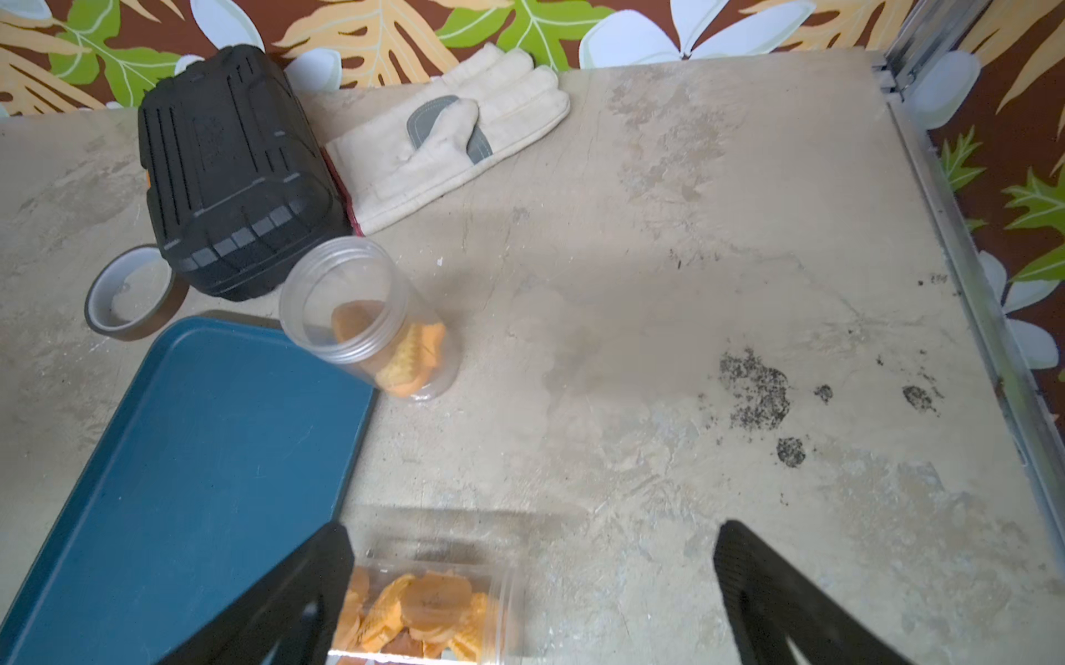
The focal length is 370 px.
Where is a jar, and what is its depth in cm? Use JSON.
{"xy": [353, 312], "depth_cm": 22.1}
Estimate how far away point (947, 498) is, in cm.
23.8
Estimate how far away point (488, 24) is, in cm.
39.5
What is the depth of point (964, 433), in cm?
24.9
